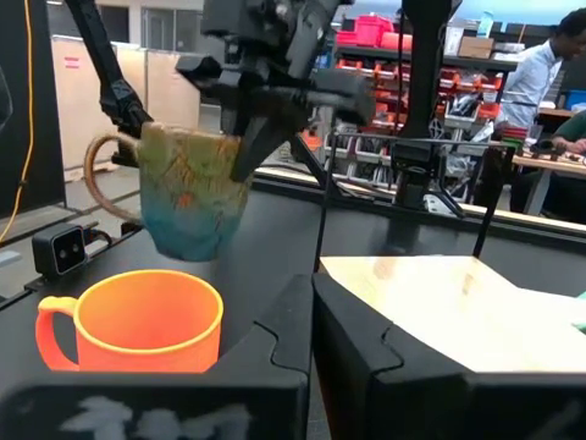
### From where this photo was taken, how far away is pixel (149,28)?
4089 millimetres

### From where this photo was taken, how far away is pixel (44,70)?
2237 millimetres

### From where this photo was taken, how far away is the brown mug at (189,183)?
315 millimetres

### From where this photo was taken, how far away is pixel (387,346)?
66 millimetres

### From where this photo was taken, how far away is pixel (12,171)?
2163 millimetres

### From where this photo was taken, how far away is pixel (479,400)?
36 millimetres

